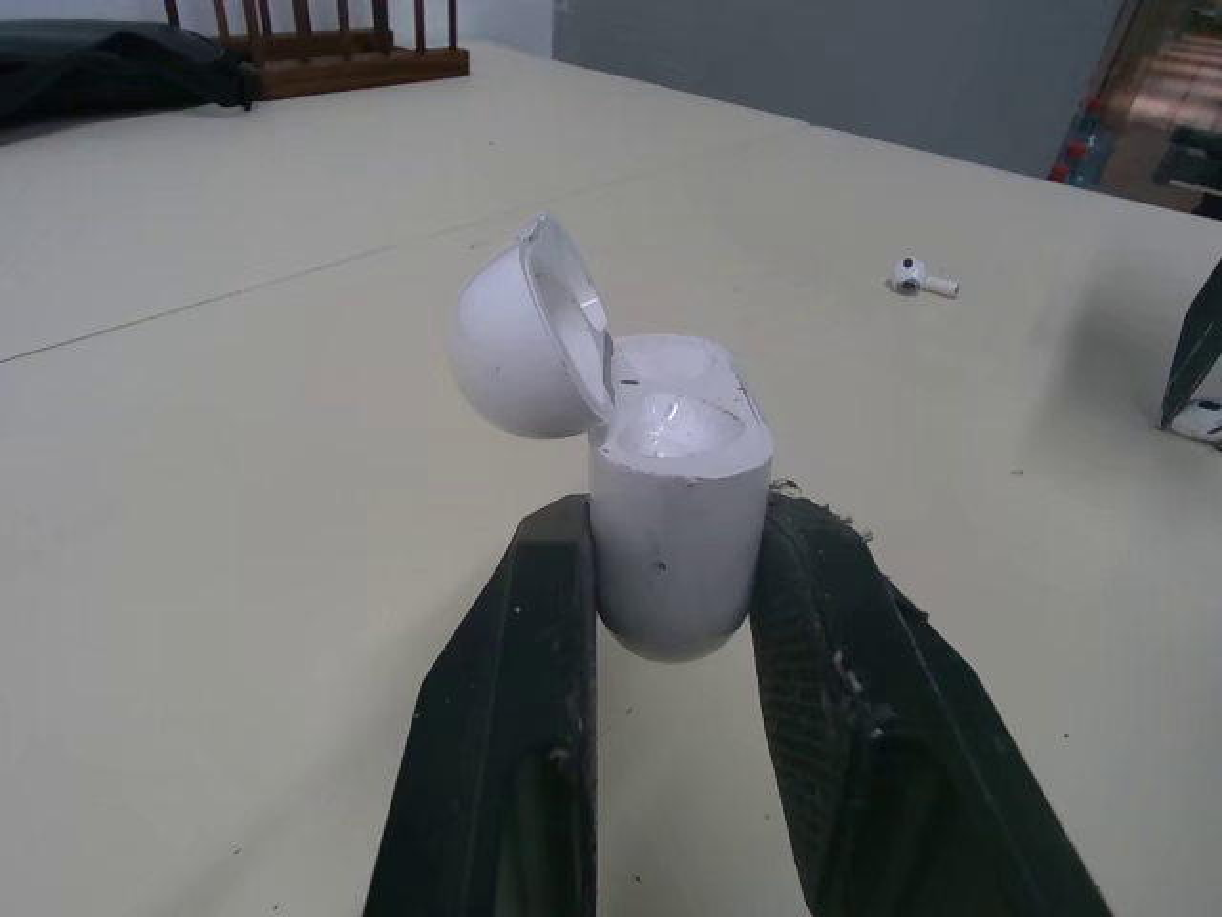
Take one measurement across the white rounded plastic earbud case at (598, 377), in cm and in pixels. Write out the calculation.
Physical span ≈ 4.9 cm
Edges: (516, 244), (744, 615)
Apparent span = √((744 - 516)² + (615 - 244)²) = 435 px
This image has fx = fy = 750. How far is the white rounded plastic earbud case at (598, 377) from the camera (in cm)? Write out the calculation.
Depth = focal length × physical span / apparent span = 750 × 4.9 / 435 = 8.4 cm
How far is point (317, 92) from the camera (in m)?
0.54
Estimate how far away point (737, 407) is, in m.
0.09
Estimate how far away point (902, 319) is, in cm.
31.0
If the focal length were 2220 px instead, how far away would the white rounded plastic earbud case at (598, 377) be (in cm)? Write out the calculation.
Depth = focal length × physical span / apparent span = 2220 × 4.9 / 435 = 25.0 cm
